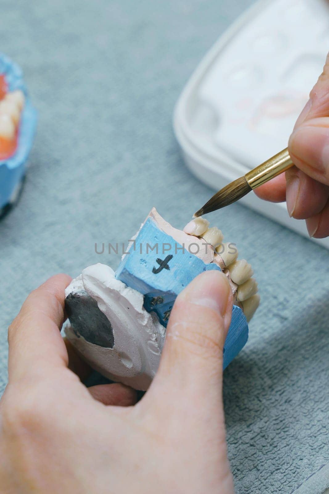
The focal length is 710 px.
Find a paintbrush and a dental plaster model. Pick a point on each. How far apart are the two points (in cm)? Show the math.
Paintbrush: pixel (248, 182), depth ≈ 24.6 cm
Dental plaster model: pixel (151, 297), depth ≈ 23.9 cm
Gap in the image plane ≈ 5.1 cm
Depth gap = 24.6 - 23.9 = 0.7 cm
Straight-line distance = sqrt(gap in the image plane^2 + depth gap^2) = sqrt(5.1^2 + 0.7^2) = 5.1 cm
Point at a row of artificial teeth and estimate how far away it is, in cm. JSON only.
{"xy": [229, 265], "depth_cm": 25.3}
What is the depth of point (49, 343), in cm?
22.5
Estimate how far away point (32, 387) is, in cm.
21.2
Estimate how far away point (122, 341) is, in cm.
24.8
